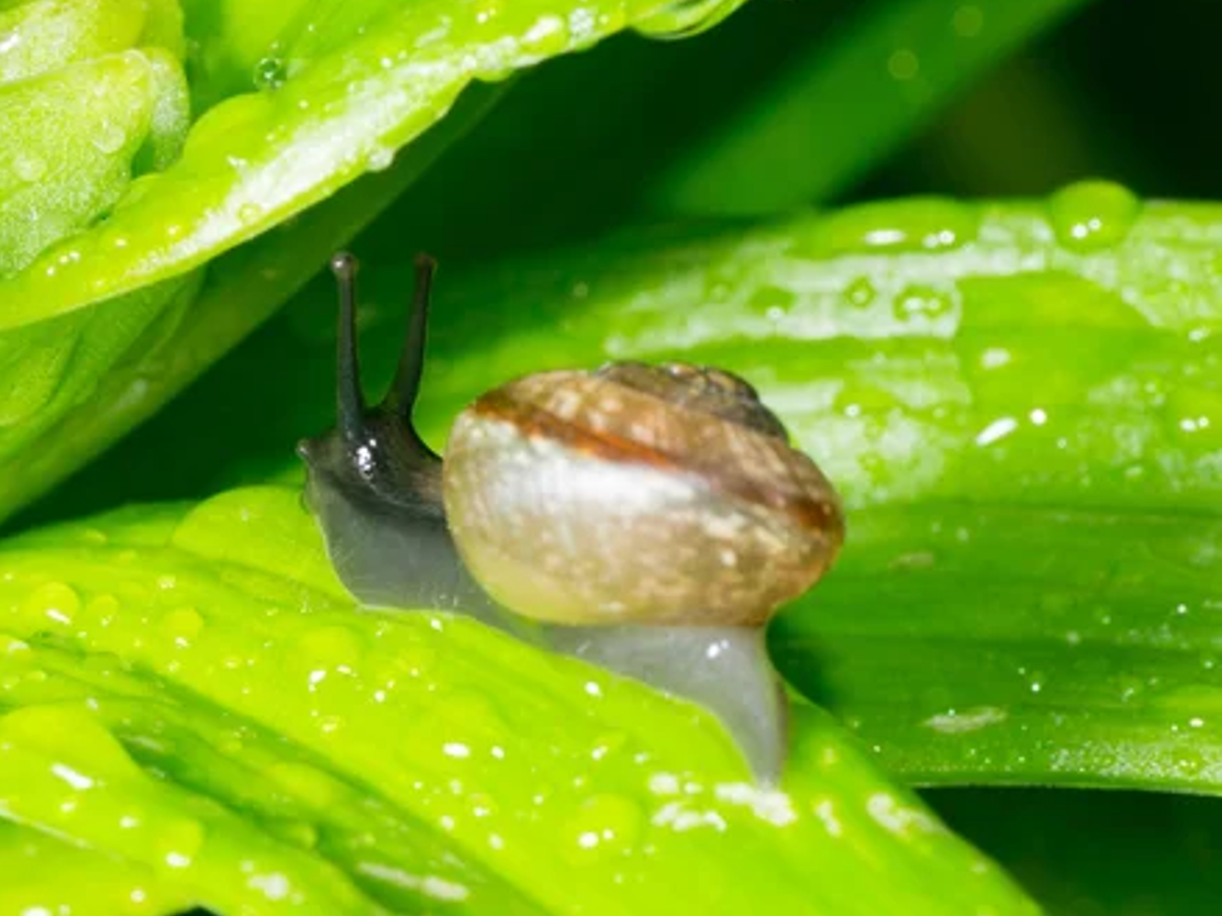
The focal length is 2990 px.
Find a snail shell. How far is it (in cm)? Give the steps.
Position in the image: (636, 499)
Endpoints: (443, 474), (842, 524)
Span in pixels = sqrt((842 - 443)^2 + (524 - 474)^2) = 402 px
True span: about 1.5 cm
Distance = focal length * true span / span in pixels = 2990 * 1.5 / 402 = 11.2 cm
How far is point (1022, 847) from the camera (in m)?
0.139
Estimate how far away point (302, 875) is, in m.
0.092
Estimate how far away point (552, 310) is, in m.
0.124
